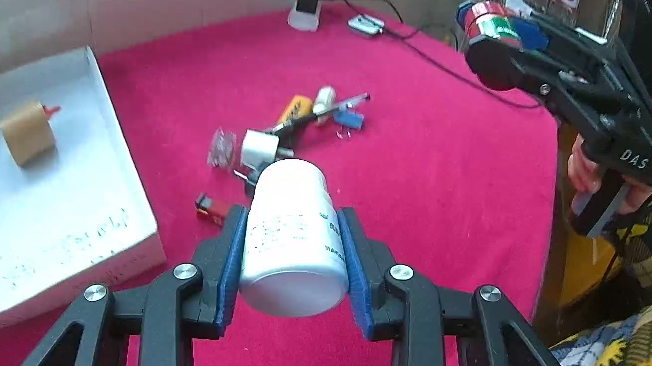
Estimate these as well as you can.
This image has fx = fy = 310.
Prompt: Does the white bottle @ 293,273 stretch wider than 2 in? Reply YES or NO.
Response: NO.

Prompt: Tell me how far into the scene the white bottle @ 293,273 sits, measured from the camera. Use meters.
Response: 0.083 m.

